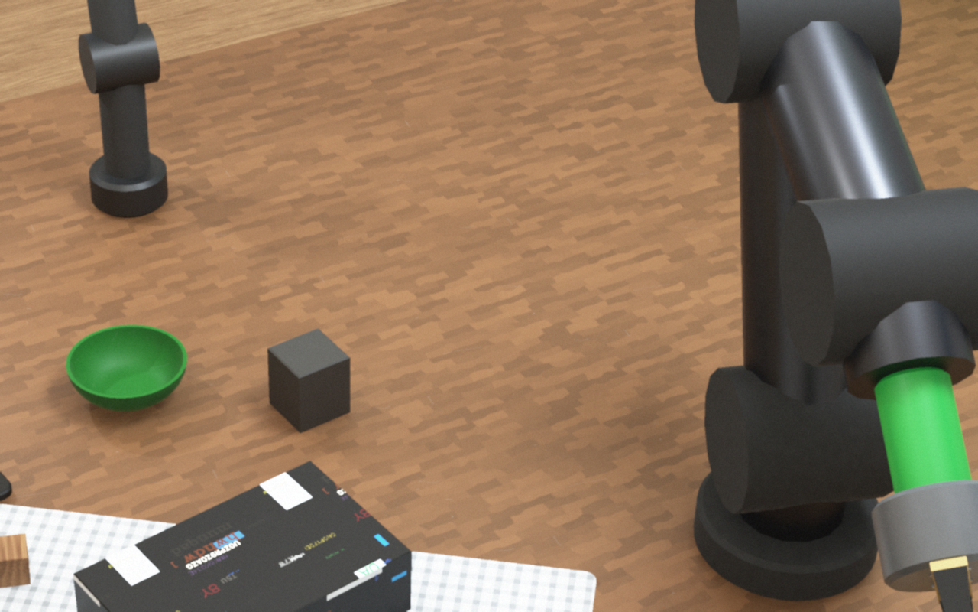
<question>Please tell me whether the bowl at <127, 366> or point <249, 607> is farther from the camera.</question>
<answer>the bowl at <127, 366></answer>
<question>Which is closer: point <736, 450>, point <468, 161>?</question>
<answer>point <736, 450></answer>
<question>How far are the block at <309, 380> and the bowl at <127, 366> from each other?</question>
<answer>0.17 m</answer>
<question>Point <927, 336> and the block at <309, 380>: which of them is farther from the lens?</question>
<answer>the block at <309, 380></answer>
